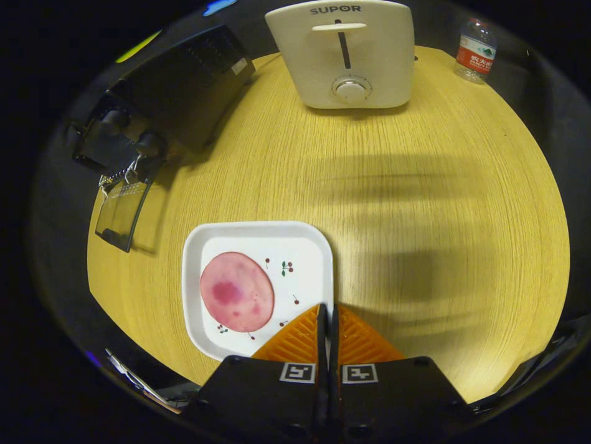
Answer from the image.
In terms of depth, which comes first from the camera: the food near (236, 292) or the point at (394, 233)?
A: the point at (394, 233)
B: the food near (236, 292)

A

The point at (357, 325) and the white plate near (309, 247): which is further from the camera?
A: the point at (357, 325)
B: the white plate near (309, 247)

B

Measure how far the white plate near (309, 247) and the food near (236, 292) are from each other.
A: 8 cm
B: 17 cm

A

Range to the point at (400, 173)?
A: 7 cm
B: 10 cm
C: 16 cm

C

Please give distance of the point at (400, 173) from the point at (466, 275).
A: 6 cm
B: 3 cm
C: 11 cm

C

